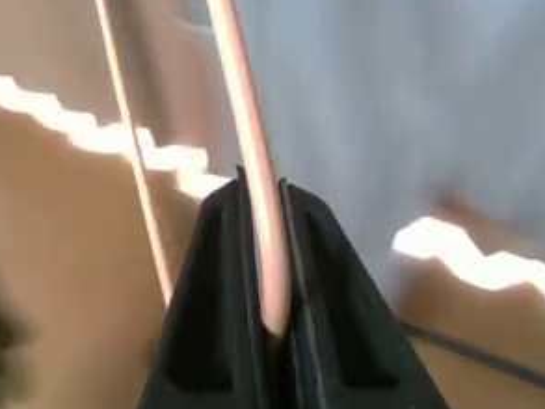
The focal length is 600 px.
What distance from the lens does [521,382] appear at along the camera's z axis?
1097mm

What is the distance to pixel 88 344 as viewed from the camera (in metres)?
1.21

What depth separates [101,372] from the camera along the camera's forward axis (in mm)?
1175

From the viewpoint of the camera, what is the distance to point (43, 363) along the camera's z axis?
1.19 m

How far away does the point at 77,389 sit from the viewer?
1.15 meters
